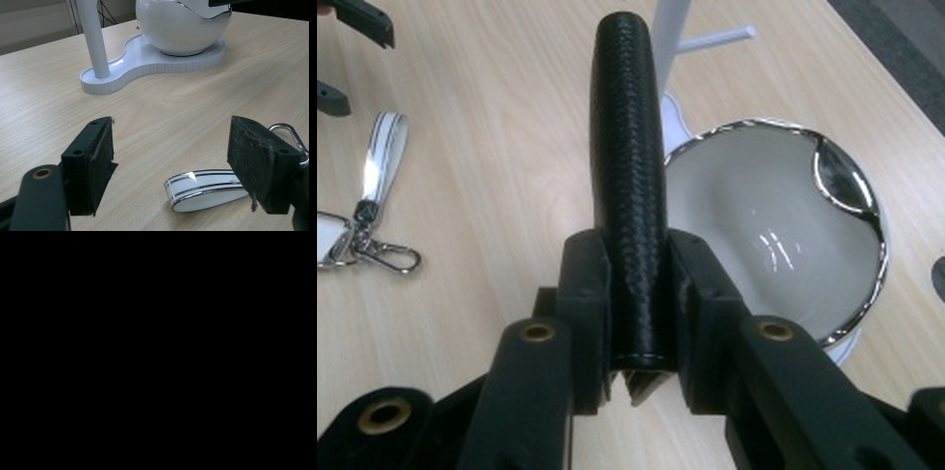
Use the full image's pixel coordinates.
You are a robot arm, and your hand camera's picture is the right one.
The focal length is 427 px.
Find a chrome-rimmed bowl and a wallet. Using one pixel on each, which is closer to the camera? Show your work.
Chrome-rimmed bowl: at (767, 226), depth ≈ 26.2 cm
Wallet: at (627, 147), depth ≈ 11.6 cm
Compare the depths: 11.6 < 26.2
Answer: wallet
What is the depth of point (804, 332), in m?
0.072
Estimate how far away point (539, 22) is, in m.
0.393
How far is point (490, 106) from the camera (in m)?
0.348
